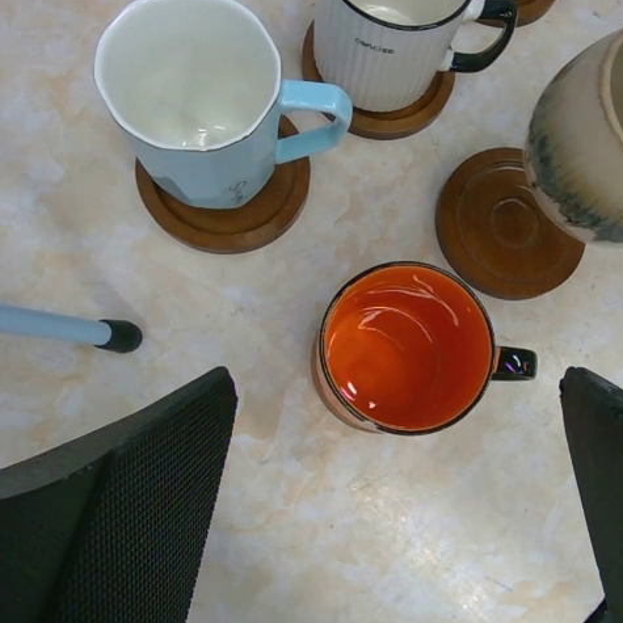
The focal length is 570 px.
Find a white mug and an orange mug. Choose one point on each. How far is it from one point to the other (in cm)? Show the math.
White mug: at (382, 33), depth ~ 30.5 cm
Orange mug: at (409, 361), depth ~ 36.1 cm
Gap in the image plane ~ 18.3 cm
Depth gap = 36.1 - 30.5 = 5.6 cm
Straight-line distance = sqrt(gap in the image plane**2 + depth gap**2) = sqrt(18.3**2 + 5.6**2) = 19.1 cm
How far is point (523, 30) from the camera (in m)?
0.439
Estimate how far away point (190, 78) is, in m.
0.315
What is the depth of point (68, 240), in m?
0.351
